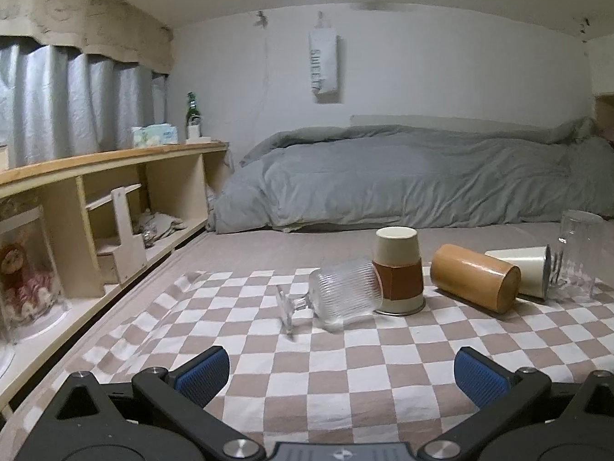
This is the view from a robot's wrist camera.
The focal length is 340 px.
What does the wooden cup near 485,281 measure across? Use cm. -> Just about 7 cm.
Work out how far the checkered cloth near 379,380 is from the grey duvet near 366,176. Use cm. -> They're about 95 cm apart.
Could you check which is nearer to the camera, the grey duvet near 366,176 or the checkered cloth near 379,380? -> The checkered cloth is the nearer one.
